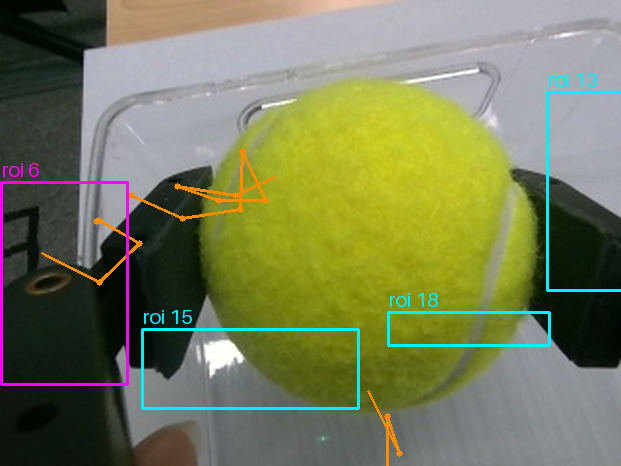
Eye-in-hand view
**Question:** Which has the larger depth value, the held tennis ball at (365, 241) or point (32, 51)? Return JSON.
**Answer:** {"result": "point (32, 51)"}

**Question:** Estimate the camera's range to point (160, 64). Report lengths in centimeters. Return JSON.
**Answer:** {"result_cm": 23.2}

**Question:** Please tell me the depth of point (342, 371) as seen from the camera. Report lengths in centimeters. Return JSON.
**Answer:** {"result_cm": 7.9}

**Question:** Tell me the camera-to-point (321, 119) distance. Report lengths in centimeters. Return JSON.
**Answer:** {"result_cm": 8.0}

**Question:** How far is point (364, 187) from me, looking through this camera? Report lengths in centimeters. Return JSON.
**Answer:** {"result_cm": 7.3}

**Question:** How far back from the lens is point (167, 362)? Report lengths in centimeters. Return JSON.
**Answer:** {"result_cm": 8.3}

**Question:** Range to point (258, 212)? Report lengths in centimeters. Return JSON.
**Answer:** {"result_cm": 8.1}

